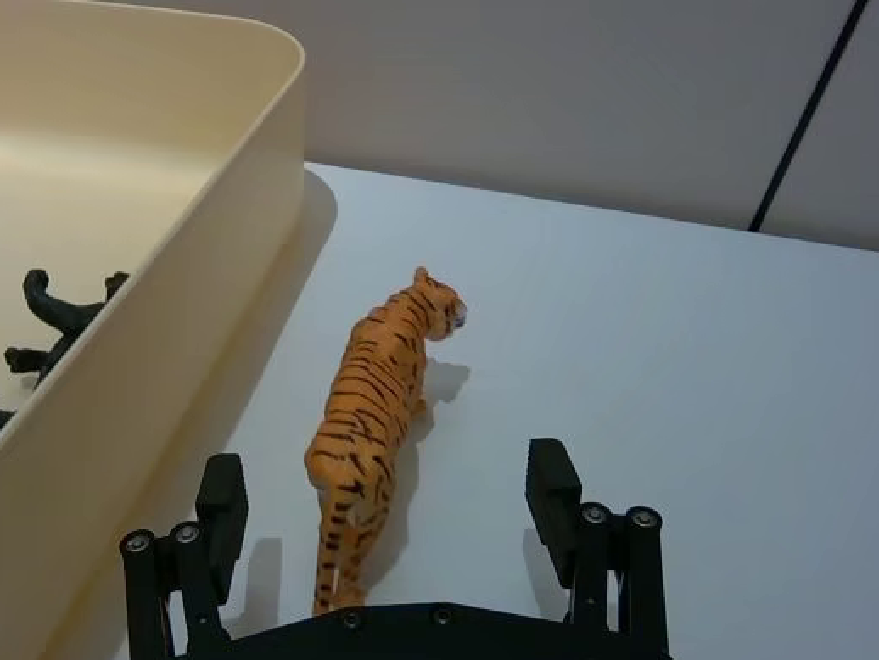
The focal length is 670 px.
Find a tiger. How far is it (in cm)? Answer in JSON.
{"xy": [380, 385], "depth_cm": 18.8}
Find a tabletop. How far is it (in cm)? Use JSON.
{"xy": [711, 360], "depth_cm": 26.5}
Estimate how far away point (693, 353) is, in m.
0.268
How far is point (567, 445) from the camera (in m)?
0.235
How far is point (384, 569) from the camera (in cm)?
20.2
